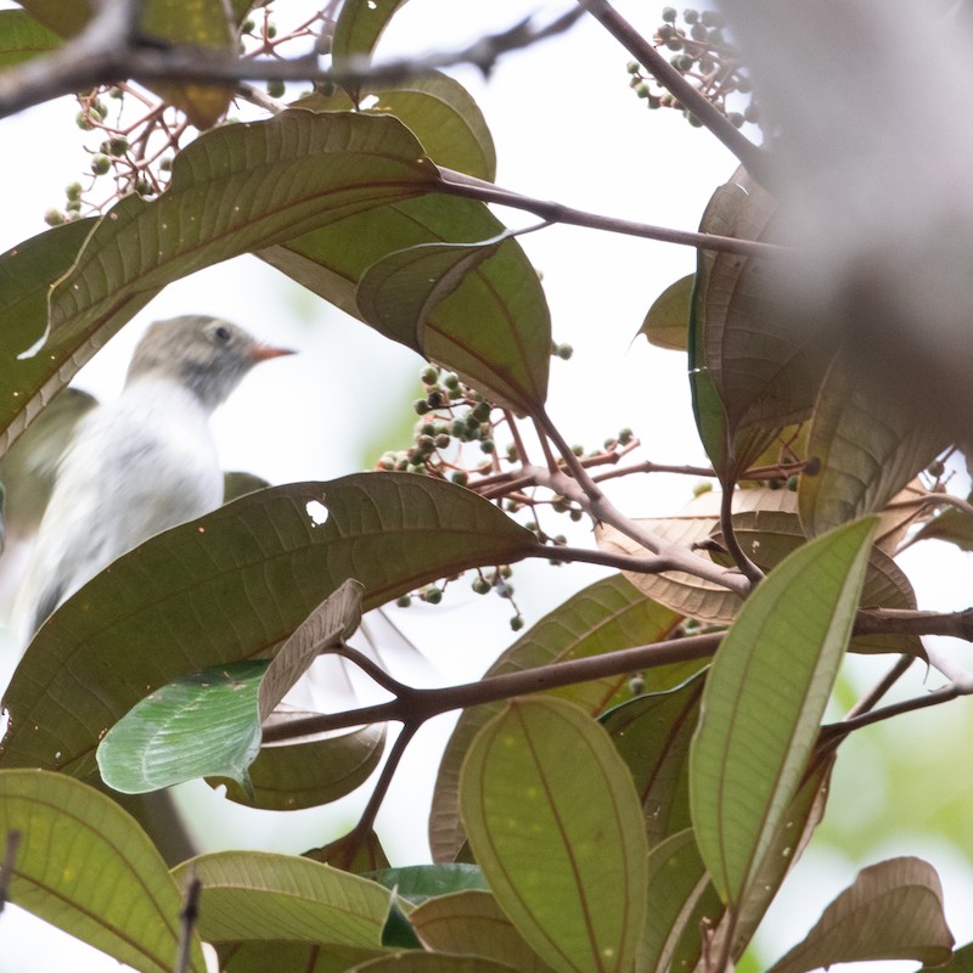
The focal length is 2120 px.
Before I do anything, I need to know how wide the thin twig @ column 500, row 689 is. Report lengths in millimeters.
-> 4 millimetres.
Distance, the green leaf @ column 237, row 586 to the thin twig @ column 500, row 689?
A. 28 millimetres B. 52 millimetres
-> B
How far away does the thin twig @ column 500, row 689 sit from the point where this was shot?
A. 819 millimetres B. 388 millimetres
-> B
